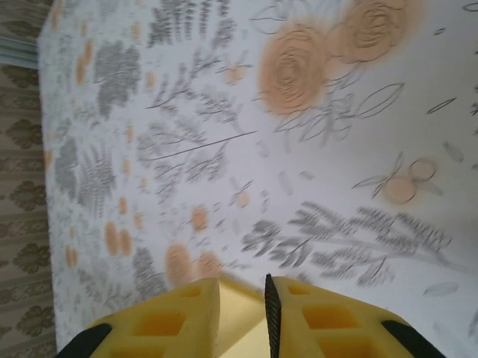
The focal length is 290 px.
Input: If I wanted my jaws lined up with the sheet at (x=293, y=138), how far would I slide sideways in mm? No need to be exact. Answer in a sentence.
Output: The off-center distance of the sheet at (x=293, y=138) from the gripper centerline is 26 millimeters right.
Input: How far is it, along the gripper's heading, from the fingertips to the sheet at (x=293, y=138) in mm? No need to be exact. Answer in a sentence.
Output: Moving straight along its axis, the tool tip reaches the level of the sheet at (x=293, y=138) after 74 millimeters.
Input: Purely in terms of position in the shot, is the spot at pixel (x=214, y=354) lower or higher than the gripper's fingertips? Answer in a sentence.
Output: The spot at pixel (x=214, y=354) is lower in the shot.
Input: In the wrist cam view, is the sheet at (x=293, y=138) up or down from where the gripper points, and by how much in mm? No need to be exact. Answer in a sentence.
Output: For the arm to point straight at the sheet at (x=293, y=138), its up/down shift in the gripper's own frame is 27 millimeters up.
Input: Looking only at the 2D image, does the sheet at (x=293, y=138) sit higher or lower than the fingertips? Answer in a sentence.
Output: The sheet at (x=293, y=138) is higher in the 2D image.
